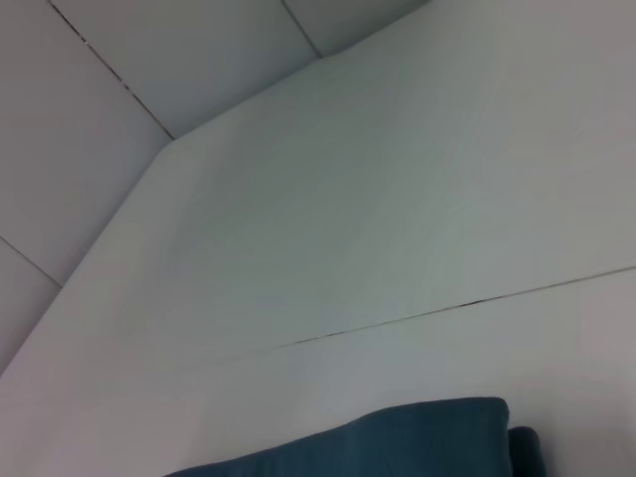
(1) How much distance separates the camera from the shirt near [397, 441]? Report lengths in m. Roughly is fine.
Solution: 0.34 m
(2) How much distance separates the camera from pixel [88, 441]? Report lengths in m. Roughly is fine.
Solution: 0.56 m
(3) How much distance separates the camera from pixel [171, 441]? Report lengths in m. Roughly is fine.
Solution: 0.48 m
